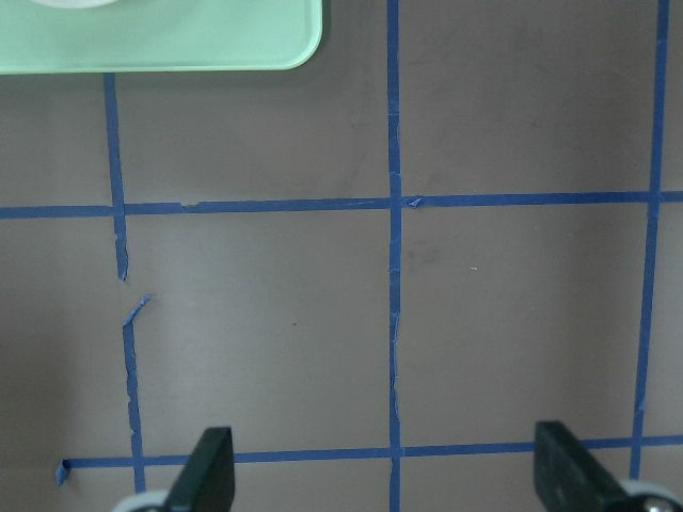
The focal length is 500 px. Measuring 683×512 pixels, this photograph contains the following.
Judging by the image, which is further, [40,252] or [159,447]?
[159,447]

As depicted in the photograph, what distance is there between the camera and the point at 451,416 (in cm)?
47.0

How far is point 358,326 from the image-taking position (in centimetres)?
45.4

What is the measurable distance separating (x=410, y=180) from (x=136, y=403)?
32.3 cm

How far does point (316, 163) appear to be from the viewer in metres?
0.43

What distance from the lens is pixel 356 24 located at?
41.7cm

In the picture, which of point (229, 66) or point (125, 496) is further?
point (125, 496)

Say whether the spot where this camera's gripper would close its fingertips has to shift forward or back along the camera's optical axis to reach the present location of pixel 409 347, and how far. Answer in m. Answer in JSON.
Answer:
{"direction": "forward", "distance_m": 0.298}

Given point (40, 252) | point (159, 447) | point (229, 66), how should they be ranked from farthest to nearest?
1. point (159, 447)
2. point (40, 252)
3. point (229, 66)

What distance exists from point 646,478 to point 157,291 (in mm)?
503

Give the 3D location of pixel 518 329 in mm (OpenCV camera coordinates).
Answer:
(163, 66, 460)

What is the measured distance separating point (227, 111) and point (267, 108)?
34 millimetres

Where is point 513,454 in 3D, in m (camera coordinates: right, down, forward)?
(0.165, 0.191, 0.477)

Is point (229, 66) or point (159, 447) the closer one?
point (229, 66)

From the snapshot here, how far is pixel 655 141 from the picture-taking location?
0.44 m

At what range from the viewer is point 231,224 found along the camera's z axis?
0.44 m

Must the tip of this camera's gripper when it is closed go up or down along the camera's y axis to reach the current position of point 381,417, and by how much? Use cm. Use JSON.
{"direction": "down", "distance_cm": 9.3}

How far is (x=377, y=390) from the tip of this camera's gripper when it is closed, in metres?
0.31

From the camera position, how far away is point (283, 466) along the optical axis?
0.47 metres

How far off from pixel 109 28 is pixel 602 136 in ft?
1.42

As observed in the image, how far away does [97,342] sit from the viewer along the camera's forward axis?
447 millimetres

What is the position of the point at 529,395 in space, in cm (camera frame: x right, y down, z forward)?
(17.7, 13.1, 47.0)

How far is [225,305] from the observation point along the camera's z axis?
44.7 cm

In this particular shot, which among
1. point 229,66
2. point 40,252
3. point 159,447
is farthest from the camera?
point 159,447

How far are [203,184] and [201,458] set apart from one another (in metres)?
0.34

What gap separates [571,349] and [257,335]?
293 millimetres

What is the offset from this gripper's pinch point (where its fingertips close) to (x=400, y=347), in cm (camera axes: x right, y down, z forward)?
(4.1, 2.5, 29.8)
